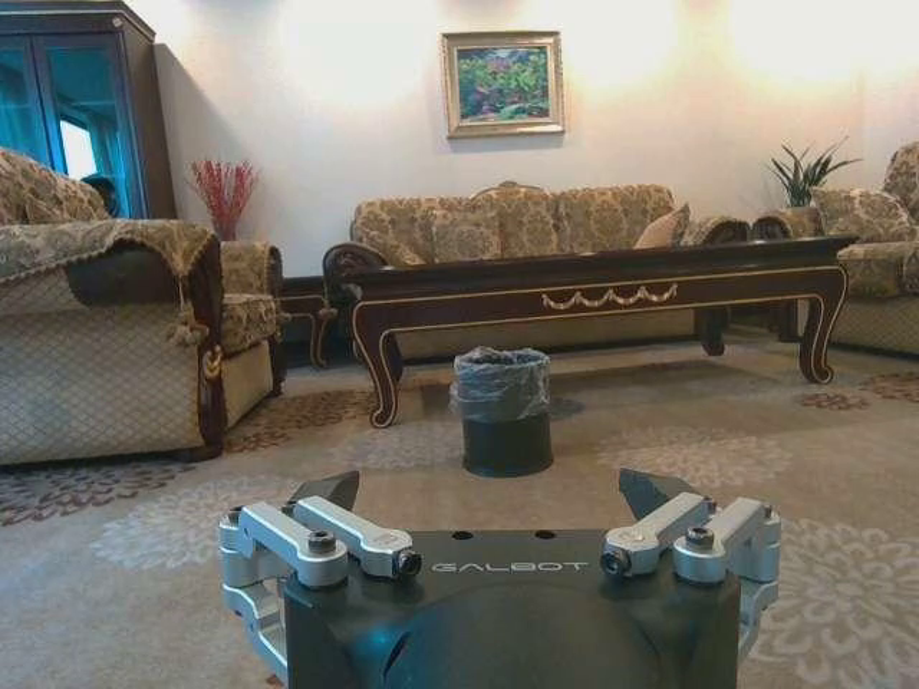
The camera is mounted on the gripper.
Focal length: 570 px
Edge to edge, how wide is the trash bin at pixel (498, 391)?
about 20.6 centimetres
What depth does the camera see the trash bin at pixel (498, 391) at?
about 129.8 centimetres
